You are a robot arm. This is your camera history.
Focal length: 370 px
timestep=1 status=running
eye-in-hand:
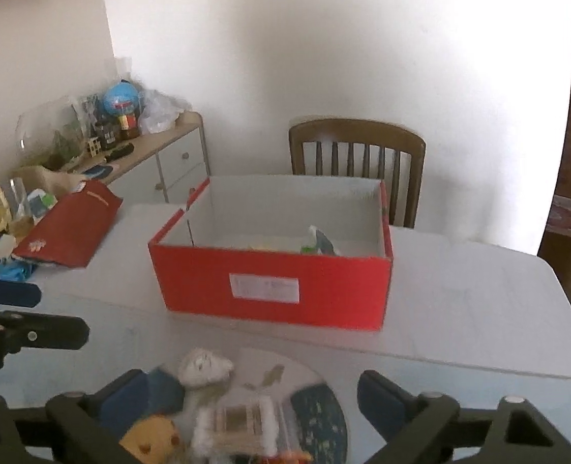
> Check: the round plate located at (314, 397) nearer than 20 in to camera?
Yes.
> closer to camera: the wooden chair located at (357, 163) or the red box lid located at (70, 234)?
red box lid
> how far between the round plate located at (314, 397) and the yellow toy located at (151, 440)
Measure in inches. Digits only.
6.6
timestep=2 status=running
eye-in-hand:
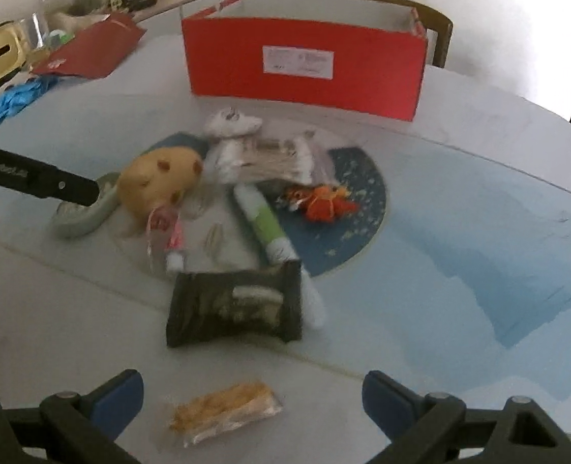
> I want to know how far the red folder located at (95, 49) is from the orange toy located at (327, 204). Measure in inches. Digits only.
23.0
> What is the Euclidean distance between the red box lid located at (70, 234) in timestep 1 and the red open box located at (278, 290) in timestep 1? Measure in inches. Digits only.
17.6
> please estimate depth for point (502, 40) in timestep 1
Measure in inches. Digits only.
35.9
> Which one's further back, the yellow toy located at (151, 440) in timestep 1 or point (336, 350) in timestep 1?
point (336, 350) in timestep 1
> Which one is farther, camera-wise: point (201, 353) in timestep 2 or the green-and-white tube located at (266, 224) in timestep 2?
green-and-white tube located at (266, 224) in timestep 2
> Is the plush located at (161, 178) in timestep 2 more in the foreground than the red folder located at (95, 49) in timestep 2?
Yes.
